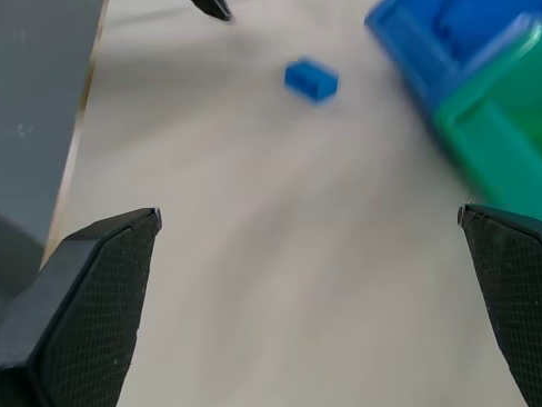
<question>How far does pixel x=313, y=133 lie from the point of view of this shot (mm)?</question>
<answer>271 millimeters.</answer>
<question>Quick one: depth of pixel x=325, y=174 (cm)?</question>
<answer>24.5 centimeters.</answer>
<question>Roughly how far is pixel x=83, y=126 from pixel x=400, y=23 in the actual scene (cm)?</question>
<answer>21.0 centimeters.</answer>
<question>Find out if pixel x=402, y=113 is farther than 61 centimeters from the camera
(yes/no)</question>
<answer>No.</answer>
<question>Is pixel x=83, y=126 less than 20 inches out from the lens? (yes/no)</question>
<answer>Yes.</answer>
